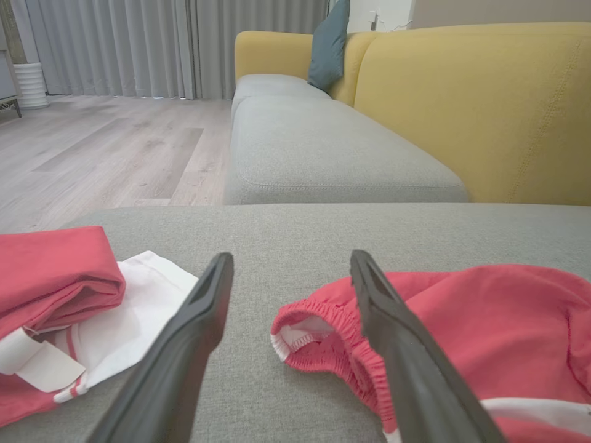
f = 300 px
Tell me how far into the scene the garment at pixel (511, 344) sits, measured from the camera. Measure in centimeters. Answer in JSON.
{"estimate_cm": 19}

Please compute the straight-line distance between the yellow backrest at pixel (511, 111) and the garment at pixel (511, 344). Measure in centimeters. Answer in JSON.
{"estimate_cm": 64}

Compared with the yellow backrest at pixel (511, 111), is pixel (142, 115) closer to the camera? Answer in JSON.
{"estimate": false}

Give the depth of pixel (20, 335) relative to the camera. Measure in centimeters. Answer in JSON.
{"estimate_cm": 17}

